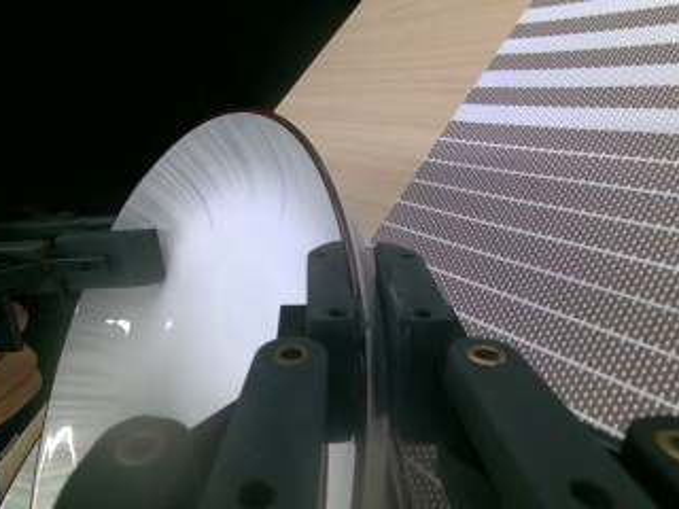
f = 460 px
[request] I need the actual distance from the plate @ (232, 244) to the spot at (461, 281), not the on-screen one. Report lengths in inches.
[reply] about 3.5 inches
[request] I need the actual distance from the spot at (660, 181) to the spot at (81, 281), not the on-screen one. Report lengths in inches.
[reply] about 8.6 inches
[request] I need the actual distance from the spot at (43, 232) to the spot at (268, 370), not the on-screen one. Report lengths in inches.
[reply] about 7.5 inches
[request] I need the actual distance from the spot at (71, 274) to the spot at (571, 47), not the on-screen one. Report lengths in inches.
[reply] about 9.4 inches
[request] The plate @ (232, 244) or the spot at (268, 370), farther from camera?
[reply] the plate @ (232, 244)
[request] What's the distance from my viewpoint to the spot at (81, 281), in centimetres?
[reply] about 18.6 centimetres
